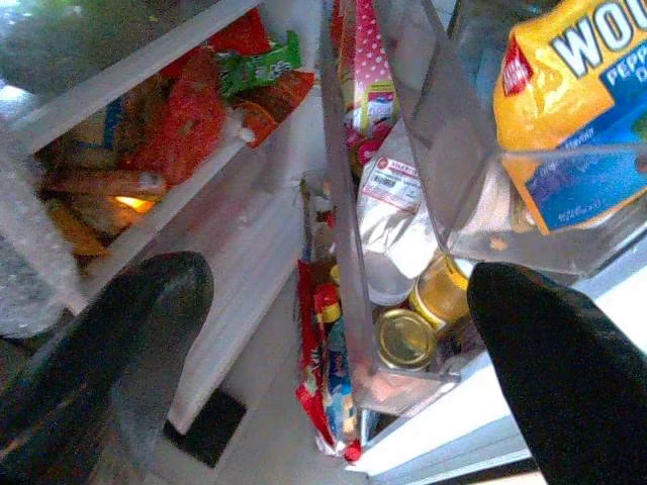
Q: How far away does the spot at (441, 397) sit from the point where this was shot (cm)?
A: Around 28.3cm.
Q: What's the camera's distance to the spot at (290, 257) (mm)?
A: Around 925mm.
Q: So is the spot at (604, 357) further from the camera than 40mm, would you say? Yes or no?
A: Yes.
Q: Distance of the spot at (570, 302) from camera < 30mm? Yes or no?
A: No.
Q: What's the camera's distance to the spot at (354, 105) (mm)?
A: Around 423mm.
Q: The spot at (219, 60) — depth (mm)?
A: Around 624mm.
